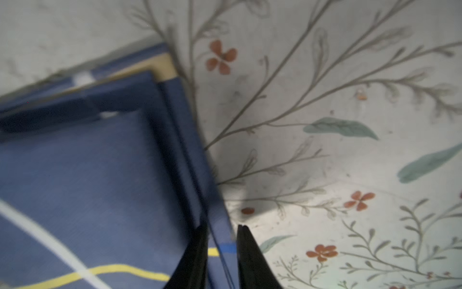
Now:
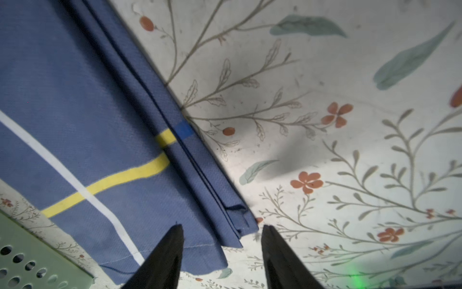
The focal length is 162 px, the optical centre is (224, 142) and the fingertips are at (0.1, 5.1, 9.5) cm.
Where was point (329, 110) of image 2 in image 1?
[352, 197]
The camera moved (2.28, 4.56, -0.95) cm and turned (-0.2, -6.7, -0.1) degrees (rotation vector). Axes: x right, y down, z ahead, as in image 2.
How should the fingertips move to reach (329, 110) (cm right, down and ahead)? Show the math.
In image 1: (352, 197)
Lens distortion: small
Corrected for the turn = (352, 197) rotated by (0.2, 6.7, 0.1) degrees = (386, 203)
Disparity in y = 203 - 110 = 93 px
Pixels from centre = 203 - 142 = 61 px
Depth = (focal length * move down - pixels from centre * move ahead) / disparity = (162 * 4.56 - 61 * (-0.95)) / 93 = (738.72 - (-57.95)) / 93 = 796.67 / 93 = 8.6 cm
Right of the camera ~ 5.5 cm
Down from the camera ~ -1.5 cm
From the fingertips = (right, down, depth) - fingertips = (5.5, -1.5, 8.6) - (0.1, 5.1, 9.5) = (5.4, -6.6, -0.9) cm
Would closing now pinch that exact spot? no
